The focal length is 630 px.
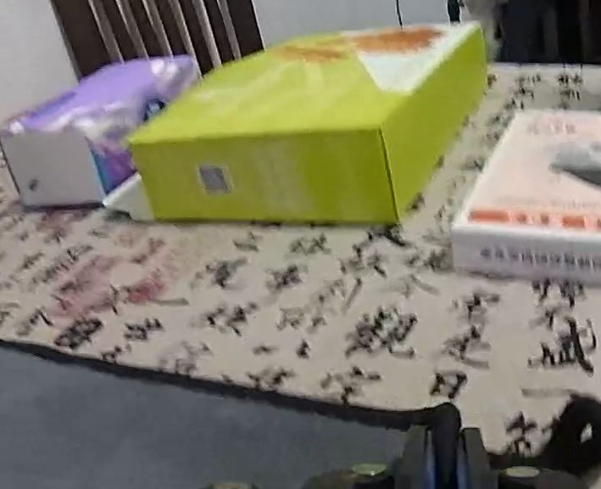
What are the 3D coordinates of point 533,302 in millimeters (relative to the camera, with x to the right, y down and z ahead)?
(87, 22, 224)

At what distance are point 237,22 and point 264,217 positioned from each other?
2.980 ft

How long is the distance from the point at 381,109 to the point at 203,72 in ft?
2.835

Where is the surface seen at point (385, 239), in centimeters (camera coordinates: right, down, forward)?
(3.9, -0.2, 28.8)

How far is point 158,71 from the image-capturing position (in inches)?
17.67

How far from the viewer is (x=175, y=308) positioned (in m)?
0.281

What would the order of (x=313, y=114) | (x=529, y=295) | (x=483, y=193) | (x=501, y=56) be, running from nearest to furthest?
1. (x=529, y=295)
2. (x=483, y=193)
3. (x=313, y=114)
4. (x=501, y=56)

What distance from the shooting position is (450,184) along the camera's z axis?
32.1cm

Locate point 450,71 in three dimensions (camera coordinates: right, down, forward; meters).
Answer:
(0.086, -0.104, 0.359)

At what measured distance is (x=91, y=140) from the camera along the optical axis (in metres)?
0.388

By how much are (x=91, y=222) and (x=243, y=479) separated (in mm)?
263

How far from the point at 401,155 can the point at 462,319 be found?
97 millimetres

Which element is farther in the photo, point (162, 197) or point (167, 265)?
point (162, 197)

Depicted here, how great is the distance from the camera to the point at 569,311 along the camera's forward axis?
214mm

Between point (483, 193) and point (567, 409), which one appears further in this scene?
point (483, 193)

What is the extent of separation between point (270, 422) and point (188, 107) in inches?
8.81

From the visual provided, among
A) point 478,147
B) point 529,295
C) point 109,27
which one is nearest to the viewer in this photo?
point 529,295

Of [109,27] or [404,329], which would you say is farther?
[109,27]

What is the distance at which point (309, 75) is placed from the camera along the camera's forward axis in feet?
1.187

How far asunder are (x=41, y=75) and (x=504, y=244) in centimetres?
82.3

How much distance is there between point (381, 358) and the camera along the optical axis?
219 millimetres

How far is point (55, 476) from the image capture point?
0.192m

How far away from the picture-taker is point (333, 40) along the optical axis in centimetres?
44.2
